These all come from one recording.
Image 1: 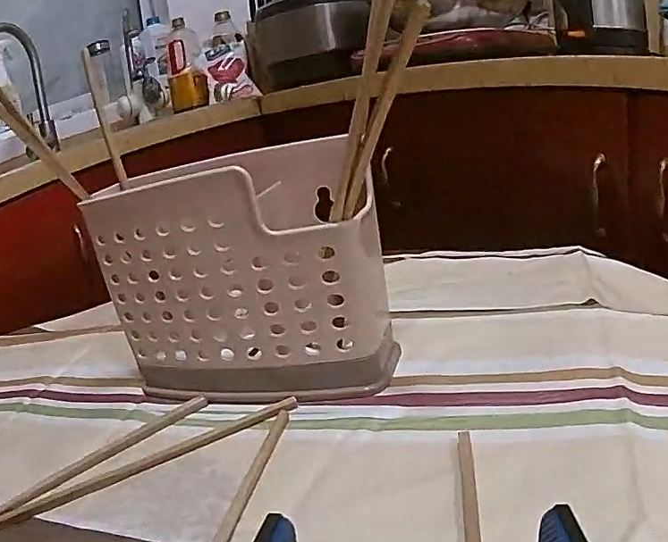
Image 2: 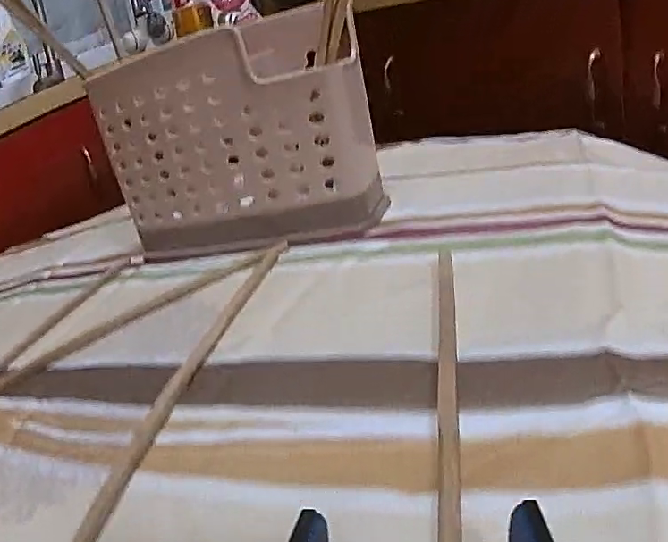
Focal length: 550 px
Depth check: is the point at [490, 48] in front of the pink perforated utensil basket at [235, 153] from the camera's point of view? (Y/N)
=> N
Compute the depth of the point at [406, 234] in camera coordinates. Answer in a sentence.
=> That's 32.0 cm.
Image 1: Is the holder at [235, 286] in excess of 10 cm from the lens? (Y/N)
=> Y
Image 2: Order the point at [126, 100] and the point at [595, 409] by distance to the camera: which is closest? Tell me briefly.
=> The point at [595, 409], it seems.
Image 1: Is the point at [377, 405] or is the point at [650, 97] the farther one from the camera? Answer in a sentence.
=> It would be the point at [650, 97].
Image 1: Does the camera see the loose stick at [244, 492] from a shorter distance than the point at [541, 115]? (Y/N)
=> Y
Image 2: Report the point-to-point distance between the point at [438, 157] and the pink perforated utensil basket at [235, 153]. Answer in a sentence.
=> I'd say 22.2 cm.
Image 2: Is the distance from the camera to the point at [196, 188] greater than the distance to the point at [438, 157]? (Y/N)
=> N
